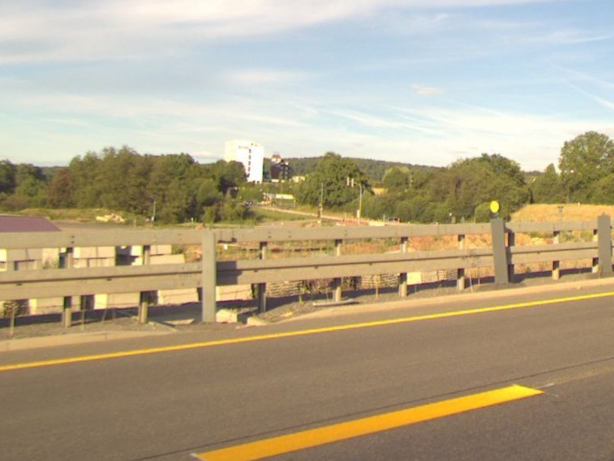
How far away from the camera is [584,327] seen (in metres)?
9.24

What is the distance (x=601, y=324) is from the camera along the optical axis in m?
9.48

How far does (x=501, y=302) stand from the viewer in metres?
11.7

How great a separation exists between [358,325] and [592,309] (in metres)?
3.53

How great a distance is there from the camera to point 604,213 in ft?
49.7

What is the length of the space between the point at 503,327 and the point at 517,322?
536 mm

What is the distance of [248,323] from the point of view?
10.7 metres

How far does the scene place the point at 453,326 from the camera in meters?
9.54

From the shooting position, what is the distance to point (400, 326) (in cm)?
959

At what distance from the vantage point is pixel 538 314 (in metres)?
10.6

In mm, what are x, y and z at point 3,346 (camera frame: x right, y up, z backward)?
(-3022, -1120, -8531)

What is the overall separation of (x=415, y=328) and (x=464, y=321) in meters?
0.85

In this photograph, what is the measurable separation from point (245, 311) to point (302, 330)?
5.66 ft

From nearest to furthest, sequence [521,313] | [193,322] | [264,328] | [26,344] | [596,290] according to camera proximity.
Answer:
[26,344] < [264,328] < [521,313] < [193,322] < [596,290]

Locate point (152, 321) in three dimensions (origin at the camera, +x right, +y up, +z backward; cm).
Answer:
(-189, -109, -1031)

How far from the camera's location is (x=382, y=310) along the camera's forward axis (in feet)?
36.9

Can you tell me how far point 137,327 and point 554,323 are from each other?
16.7 ft

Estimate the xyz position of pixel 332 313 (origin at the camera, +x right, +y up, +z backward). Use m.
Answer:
(0.37, -1.07, -10.77)

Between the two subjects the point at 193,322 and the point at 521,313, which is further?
the point at 193,322

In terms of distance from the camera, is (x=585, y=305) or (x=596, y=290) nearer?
(x=585, y=305)

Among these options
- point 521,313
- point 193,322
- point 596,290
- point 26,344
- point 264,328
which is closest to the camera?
point 26,344

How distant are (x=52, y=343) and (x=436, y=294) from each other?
18.5 ft

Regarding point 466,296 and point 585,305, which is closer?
point 585,305
